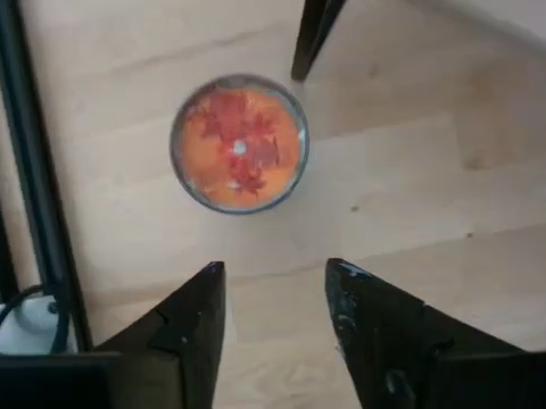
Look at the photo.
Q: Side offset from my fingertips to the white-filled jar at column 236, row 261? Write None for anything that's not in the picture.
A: None
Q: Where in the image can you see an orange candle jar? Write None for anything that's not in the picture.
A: column 240, row 143
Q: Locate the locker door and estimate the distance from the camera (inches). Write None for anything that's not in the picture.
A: None
